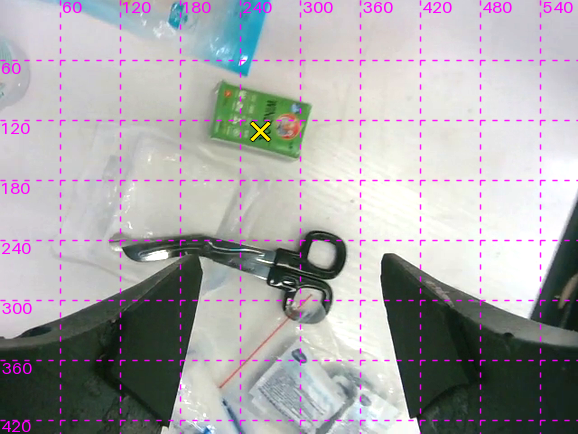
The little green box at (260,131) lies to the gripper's left.
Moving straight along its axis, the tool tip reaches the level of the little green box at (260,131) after 9 cm.
